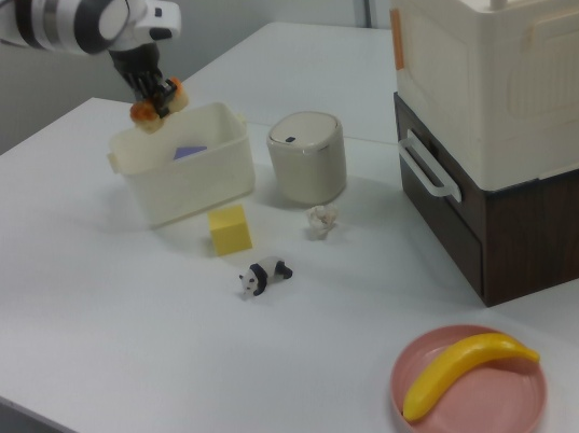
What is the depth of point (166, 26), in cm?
100.4
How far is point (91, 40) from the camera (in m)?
0.885
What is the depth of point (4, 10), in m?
0.875
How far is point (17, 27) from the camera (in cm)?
88.5
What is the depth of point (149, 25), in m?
0.996
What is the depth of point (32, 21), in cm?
87.4
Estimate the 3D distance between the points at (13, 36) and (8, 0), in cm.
4.8
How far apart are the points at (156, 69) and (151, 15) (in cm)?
10.1
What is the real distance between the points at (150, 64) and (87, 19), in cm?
19.5
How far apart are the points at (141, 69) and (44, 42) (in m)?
0.182
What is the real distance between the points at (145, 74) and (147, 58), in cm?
3.9
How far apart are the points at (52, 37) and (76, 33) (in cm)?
3.9
